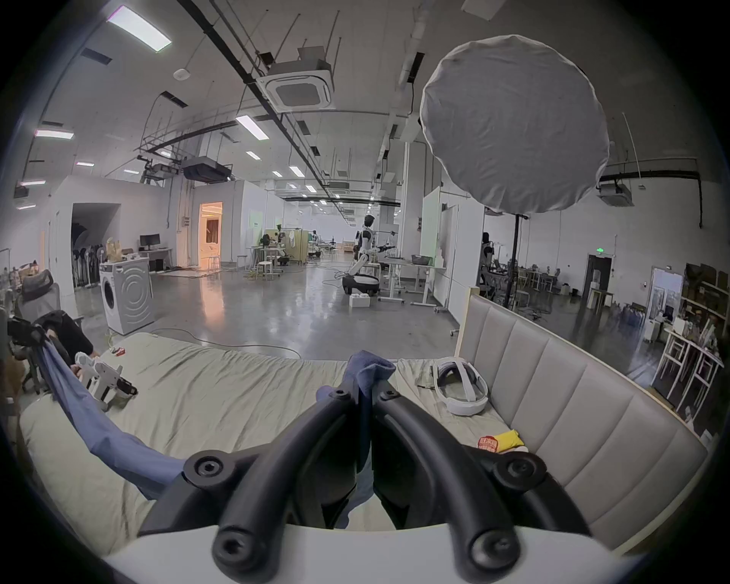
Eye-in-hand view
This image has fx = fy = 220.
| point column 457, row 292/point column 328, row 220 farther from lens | Point column 328, row 220. |
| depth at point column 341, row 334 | 2.47 meters. |
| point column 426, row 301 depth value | 3.76 meters. |
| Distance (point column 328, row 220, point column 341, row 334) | 4.99 meters. |
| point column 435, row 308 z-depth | 3.48 meters. |
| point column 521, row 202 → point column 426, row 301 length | 3.07 meters. |
